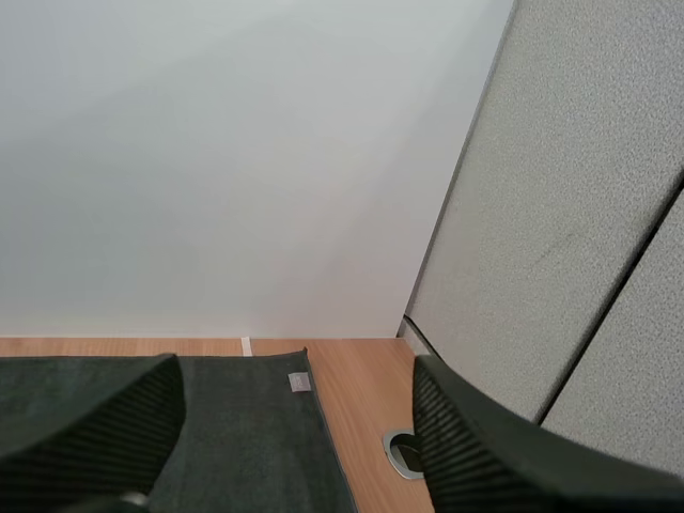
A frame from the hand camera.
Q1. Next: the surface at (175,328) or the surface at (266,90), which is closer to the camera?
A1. the surface at (266,90)

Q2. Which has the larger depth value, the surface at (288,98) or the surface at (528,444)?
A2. the surface at (288,98)

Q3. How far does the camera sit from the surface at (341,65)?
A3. ~0.468m

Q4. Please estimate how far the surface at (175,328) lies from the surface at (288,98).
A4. ~0.337m

